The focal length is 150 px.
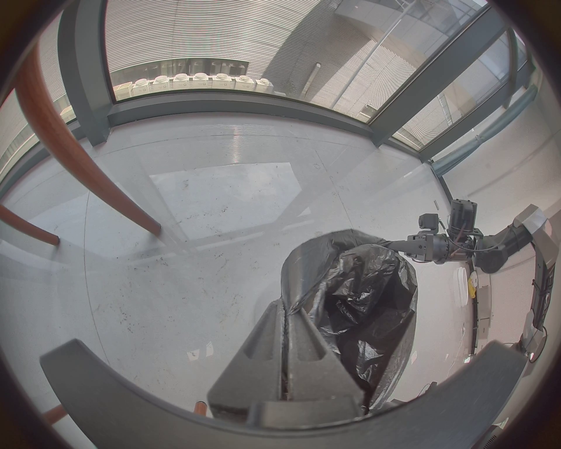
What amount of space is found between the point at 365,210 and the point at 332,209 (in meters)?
0.19

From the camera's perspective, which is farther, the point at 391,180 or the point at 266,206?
the point at 391,180

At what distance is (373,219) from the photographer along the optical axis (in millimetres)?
587

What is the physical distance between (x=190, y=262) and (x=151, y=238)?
0.11 m

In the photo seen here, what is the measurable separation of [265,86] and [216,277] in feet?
2.43

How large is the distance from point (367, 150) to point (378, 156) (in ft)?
0.39

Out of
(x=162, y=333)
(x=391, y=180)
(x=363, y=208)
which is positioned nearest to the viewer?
(x=162, y=333)

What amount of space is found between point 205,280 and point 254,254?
0.415 ft

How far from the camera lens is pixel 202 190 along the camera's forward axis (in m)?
0.37

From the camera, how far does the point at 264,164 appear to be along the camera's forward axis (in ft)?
1.51

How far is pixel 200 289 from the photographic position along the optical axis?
290 mm

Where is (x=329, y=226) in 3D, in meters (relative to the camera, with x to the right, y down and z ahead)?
(0.159, 0.005, 0.477)

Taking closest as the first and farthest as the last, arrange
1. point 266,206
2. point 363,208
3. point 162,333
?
point 162,333 → point 266,206 → point 363,208

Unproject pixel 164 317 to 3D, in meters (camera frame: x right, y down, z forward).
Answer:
(-0.244, 0.195, 0.243)

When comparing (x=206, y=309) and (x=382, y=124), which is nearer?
(x=206, y=309)

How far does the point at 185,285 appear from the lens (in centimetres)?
28.3

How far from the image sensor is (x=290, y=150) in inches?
20.70

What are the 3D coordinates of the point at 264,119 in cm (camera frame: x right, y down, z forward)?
(-6.0, -43.1, 54.4)

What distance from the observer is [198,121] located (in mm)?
431

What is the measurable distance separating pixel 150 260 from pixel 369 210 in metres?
0.76

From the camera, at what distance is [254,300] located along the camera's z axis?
0.32m

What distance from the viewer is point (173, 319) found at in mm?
248

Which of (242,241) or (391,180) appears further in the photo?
(391,180)
